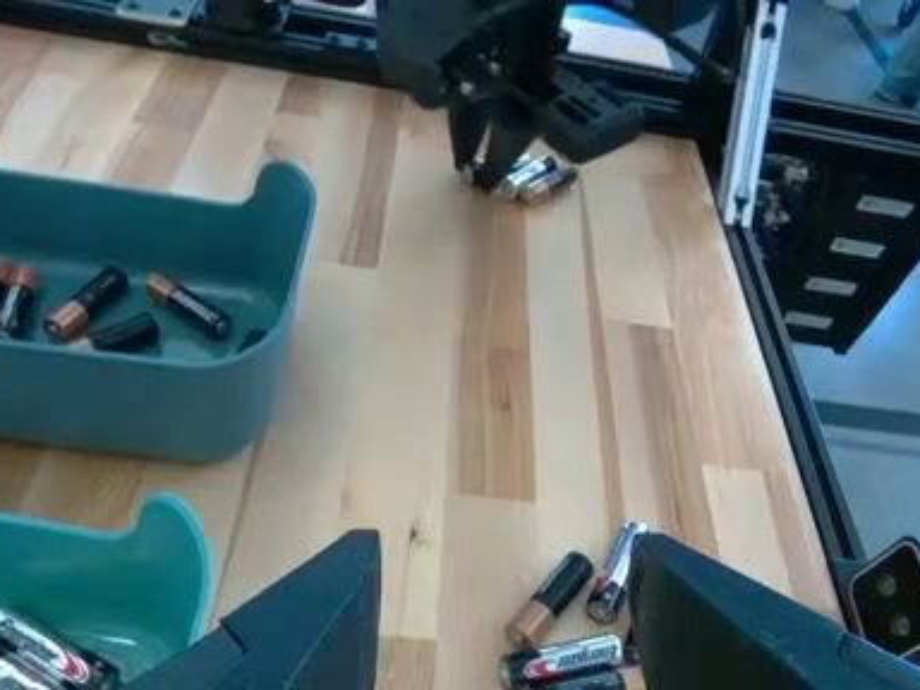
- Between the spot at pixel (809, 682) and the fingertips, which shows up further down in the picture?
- In the picture, the spot at pixel (809, 682) appears further down.
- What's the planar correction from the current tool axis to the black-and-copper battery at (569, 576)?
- I'd say 4.3 centimeters right and 11.0 centimeters down.
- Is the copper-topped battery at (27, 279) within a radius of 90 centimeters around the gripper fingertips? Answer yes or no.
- yes
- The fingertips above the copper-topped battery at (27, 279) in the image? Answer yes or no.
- No.
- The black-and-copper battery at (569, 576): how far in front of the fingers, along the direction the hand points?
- Something like 19.2 centimeters.
